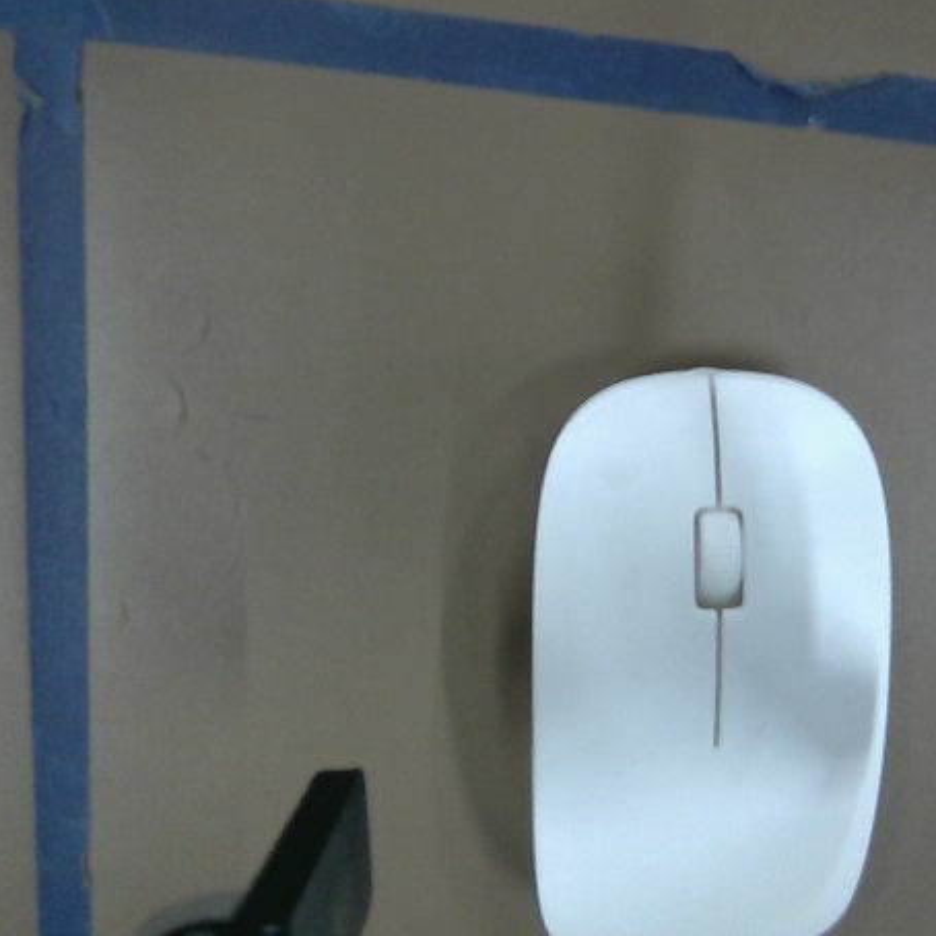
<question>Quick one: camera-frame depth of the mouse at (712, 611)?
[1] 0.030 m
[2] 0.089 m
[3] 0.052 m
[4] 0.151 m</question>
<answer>4</answer>
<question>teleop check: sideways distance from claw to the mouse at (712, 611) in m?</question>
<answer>right: 0.009 m</answer>
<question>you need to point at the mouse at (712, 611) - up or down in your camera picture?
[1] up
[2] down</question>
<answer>1</answer>
